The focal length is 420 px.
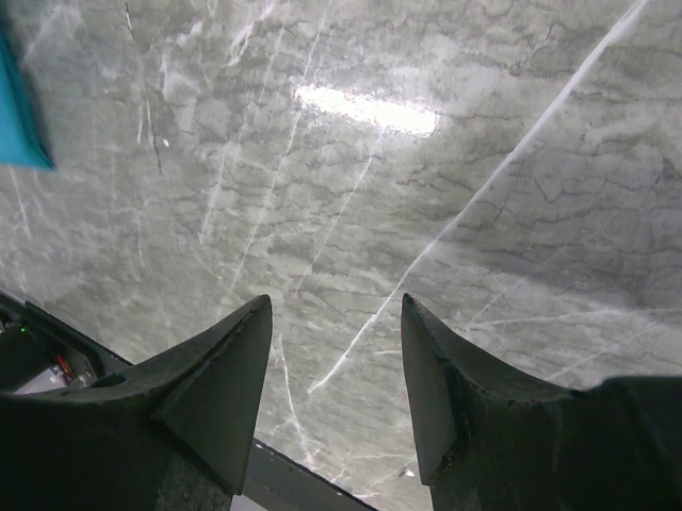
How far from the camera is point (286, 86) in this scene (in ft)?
0.542

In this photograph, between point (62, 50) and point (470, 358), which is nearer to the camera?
point (470, 358)

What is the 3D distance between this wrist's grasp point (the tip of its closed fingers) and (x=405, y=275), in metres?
0.048

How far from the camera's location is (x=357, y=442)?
0.279 metres

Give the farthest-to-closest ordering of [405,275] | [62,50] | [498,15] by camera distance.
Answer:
[62,50] → [405,275] → [498,15]

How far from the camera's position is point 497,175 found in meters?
0.143

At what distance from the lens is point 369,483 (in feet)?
0.990

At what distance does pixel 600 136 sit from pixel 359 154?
0.082m

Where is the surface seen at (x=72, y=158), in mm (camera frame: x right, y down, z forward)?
(-178, -62, 267)

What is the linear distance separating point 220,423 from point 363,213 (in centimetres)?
10.9

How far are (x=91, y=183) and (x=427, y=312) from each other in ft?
0.824

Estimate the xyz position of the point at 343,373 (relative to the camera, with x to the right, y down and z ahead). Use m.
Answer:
(-0.003, 0.070, 0.246)

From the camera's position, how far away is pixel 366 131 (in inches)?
6.24

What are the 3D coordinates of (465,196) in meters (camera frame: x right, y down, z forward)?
(0.042, -0.021, 0.153)

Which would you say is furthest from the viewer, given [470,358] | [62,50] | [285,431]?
[285,431]

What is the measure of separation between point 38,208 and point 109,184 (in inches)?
4.59

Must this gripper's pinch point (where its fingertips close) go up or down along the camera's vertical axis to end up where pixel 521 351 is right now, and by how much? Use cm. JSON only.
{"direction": "down", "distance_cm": 2.3}

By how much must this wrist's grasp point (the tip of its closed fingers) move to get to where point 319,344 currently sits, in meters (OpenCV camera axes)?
(-0.012, 0.034, 0.093)

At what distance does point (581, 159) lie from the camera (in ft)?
0.421

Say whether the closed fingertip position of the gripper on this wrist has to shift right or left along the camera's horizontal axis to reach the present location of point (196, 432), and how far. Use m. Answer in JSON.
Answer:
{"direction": "left", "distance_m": 0.023}

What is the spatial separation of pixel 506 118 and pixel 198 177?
15.4 centimetres

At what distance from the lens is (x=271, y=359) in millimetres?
276

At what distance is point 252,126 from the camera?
18.3 cm

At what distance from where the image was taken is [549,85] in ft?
0.402

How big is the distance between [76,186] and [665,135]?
12.69 inches

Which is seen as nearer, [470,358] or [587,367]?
[470,358]
